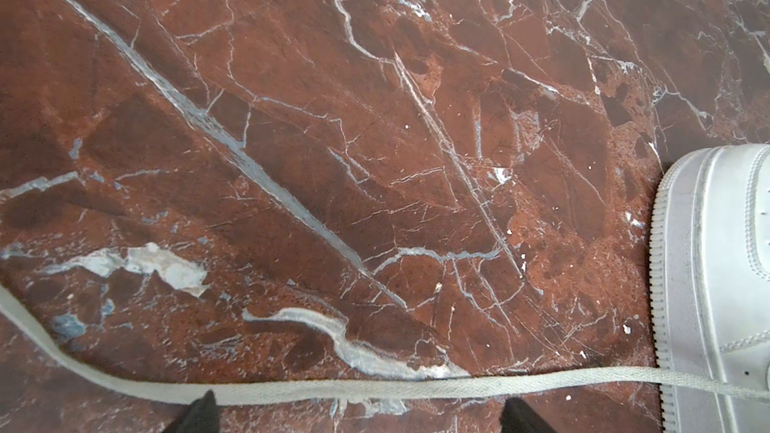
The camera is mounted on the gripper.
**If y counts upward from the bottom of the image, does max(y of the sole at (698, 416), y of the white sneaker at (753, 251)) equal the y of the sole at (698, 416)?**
no

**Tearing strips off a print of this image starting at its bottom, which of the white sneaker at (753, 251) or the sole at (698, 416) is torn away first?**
the sole

